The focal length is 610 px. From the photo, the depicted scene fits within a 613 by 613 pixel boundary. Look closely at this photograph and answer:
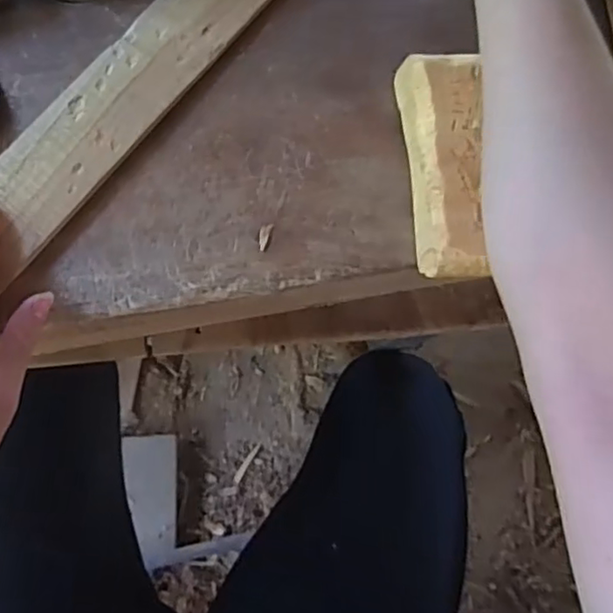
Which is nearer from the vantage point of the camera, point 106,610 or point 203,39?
point 203,39

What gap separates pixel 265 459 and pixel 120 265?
2.572ft

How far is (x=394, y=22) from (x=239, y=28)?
10.7 cm

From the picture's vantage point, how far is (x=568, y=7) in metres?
0.312

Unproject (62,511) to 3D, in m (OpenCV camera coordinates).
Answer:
(-0.208, 0.170, 0.534)

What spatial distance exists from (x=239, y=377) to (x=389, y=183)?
0.780 metres

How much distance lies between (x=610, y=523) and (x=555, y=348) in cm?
7.0

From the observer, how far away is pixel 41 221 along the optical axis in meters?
0.353

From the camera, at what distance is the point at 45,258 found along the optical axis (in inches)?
14.06

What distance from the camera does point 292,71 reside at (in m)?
0.398

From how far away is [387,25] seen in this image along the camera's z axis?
0.411 m

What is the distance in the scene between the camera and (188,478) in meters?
1.077

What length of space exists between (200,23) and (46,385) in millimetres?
343

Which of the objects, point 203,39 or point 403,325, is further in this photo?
point 403,325

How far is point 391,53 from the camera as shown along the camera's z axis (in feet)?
1.336

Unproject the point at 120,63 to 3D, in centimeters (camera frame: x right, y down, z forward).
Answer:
(-12.2, -16.1, 37.5)

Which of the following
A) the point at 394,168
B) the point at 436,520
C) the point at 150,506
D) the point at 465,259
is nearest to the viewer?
the point at 465,259

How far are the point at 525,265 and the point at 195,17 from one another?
258 millimetres

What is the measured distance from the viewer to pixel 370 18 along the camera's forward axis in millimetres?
411

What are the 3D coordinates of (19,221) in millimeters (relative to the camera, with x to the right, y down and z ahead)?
(-175, -51, 351)

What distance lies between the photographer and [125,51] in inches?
14.87

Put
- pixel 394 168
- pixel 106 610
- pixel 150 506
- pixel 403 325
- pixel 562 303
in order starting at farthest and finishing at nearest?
pixel 150 506
pixel 106 610
pixel 403 325
pixel 394 168
pixel 562 303

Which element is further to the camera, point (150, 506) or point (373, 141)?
point (150, 506)
